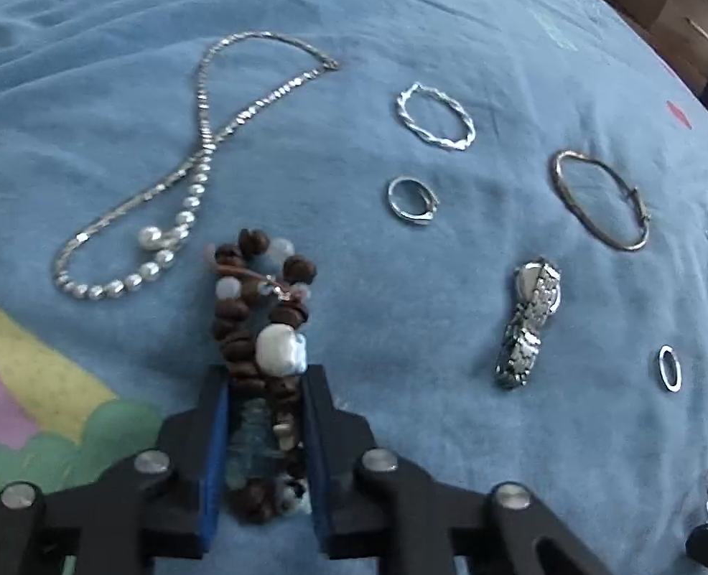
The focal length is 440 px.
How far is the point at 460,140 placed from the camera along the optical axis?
19.3cm

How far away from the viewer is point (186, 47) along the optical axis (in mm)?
176

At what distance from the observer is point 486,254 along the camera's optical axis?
0.542 feet

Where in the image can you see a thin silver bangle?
[599,199]

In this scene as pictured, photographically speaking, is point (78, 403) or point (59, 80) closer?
point (78, 403)

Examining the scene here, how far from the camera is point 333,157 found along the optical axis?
0.164m

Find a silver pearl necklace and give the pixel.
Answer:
(192, 166)

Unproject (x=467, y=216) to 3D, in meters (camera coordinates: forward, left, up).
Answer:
(0.171, -0.046, 0.027)

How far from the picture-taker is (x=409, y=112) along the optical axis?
0.192 m

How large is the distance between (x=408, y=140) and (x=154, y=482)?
0.529 feet

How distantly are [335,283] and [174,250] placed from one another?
51 mm

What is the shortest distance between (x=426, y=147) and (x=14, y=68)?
7.72 inches

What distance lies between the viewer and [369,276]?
0.144 meters

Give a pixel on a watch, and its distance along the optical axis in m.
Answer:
(528,322), 0.156 m

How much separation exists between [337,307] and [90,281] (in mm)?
76

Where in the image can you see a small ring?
(411, 199)

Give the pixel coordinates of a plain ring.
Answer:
(668, 367)

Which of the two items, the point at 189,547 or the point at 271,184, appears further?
the point at 271,184

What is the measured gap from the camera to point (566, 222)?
19.1cm

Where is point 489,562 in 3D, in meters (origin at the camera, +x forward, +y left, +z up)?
(0.065, -0.026, -0.048)

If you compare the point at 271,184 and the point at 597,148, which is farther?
the point at 597,148

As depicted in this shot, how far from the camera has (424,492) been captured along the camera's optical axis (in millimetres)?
74
